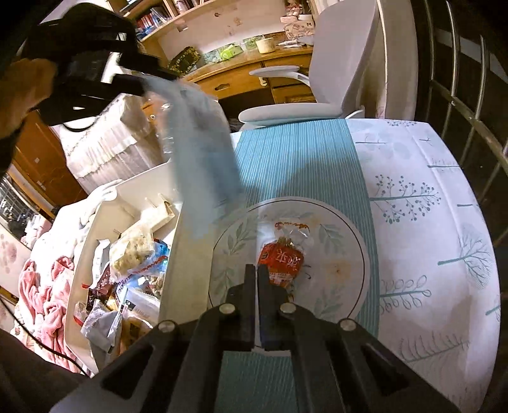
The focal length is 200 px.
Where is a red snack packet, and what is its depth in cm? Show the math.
Location: (281, 259)
Edge pixels: (262, 249), (296, 275)
Apparent size = sqrt((296 - 262)**2 + (275 - 249)**2) = 43 px
Actual size ~ 4.5 cm
Distance from the camera = focal length * actual size / apparent size = 200 * 4.5 / 43 = 20.9 cm
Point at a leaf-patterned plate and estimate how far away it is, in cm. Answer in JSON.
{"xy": [349, 241], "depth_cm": 21.4}
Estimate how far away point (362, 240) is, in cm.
20.8
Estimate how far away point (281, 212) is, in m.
0.266
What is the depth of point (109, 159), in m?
1.272
